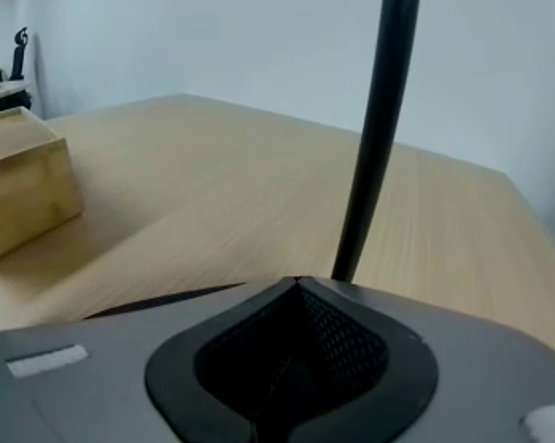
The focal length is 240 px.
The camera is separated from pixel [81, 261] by 18.1 cm.
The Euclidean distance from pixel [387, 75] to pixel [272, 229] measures 19.8 cm.
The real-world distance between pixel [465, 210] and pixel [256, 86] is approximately 60.0 cm.
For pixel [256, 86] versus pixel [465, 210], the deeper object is pixel [256, 86].
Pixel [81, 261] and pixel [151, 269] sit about 6.6 cm from each other.
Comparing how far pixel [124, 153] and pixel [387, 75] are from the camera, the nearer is pixel [387, 75].
